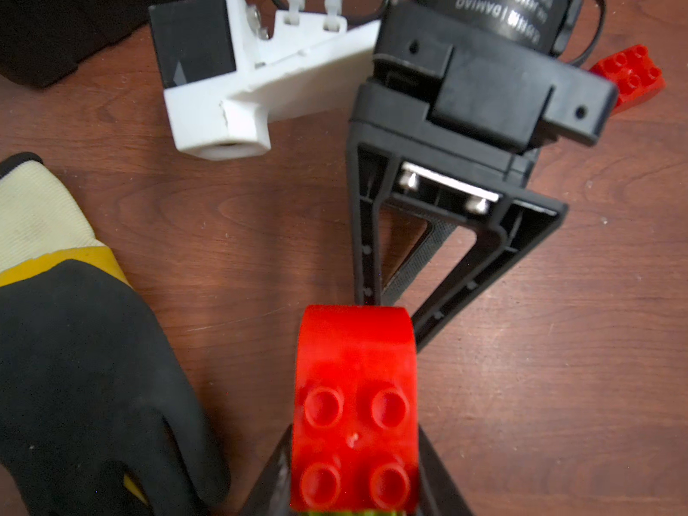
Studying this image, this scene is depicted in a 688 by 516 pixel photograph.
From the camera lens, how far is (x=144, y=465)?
144 millimetres

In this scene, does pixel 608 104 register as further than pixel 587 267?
No

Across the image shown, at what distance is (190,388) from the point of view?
0.15m

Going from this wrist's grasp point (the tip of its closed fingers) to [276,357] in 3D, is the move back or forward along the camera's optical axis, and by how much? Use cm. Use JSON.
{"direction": "forward", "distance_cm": 8.1}

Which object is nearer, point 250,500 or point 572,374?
point 250,500

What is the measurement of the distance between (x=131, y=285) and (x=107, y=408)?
65 millimetres

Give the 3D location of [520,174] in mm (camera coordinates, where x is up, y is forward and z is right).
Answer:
(24, 86, 54)

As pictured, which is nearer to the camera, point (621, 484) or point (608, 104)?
point (608, 104)

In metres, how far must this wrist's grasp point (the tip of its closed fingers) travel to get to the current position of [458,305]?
0.06

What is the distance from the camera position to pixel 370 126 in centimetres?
8.9

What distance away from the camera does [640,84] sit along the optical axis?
193mm

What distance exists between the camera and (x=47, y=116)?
0.680ft

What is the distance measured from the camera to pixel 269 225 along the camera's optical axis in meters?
0.19

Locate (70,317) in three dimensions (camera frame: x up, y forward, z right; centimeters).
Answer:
(-3.1, 16.6, -15.1)

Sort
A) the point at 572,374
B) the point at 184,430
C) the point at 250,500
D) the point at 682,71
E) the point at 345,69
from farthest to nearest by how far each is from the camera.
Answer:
the point at 682,71 → the point at 572,374 → the point at 184,430 → the point at 345,69 → the point at 250,500

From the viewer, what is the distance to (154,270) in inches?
7.34

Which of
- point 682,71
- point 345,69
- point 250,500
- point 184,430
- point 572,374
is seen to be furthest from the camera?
point 682,71

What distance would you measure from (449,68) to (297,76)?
1.97 inches

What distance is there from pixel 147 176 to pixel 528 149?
21.7 centimetres

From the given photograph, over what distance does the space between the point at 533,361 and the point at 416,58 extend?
0.17 m

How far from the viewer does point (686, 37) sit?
0.686 feet

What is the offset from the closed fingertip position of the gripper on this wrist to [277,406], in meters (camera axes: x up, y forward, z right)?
(-0.028, 0.075, -0.042)

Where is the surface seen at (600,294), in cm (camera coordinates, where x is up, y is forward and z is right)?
(-2.2, 17.9, 16.6)

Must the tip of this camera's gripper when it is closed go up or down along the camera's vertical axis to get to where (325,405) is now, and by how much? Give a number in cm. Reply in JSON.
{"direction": "up", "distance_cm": 2.0}

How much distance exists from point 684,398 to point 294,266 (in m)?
0.26

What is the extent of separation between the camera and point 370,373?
0.07 meters

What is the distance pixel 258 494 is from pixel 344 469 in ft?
0.07
